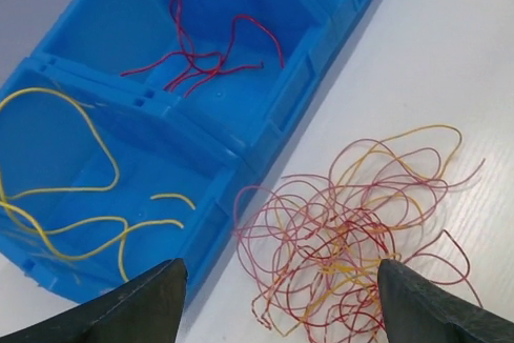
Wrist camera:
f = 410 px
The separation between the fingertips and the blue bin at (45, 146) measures 37.7 cm.
